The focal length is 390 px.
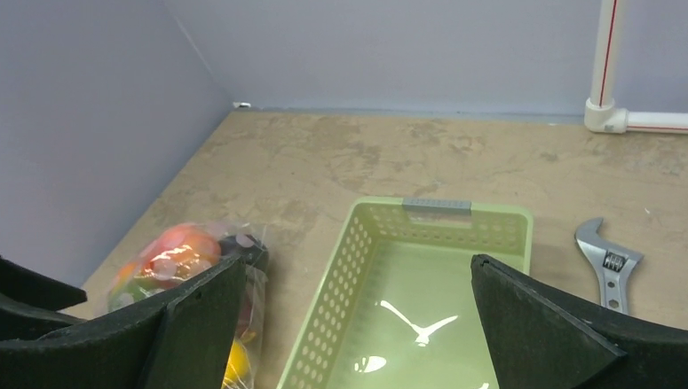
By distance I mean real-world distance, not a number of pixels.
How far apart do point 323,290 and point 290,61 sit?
19.68 inches

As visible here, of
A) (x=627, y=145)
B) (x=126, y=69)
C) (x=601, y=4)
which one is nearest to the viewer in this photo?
(x=601, y=4)

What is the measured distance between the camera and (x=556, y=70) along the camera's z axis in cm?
52.8

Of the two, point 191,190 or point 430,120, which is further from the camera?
point 191,190

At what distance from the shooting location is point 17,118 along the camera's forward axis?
627 millimetres

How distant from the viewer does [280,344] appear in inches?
19.27

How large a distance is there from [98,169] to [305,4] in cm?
48.4

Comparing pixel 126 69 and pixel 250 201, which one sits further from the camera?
pixel 126 69

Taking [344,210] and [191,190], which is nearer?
[344,210]

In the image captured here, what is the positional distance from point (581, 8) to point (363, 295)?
44.5cm

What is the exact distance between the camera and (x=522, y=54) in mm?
532

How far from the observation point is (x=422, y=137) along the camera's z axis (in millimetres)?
638

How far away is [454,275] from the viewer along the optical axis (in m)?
0.46

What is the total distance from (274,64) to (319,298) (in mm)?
536

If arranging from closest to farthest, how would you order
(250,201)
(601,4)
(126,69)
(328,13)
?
(601,4) < (328,13) < (250,201) < (126,69)

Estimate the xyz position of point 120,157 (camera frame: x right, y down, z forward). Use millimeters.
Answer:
(-432, -72, 763)

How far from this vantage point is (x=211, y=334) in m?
0.11

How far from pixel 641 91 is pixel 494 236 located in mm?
290

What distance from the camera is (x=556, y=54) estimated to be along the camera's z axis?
510 mm

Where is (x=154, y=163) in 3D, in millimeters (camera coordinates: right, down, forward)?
(-393, -65, 820)

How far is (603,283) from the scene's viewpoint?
0.39 m

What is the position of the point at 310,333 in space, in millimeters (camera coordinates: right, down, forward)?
(-35, 146, 404)

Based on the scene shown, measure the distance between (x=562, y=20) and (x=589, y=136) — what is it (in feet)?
0.53
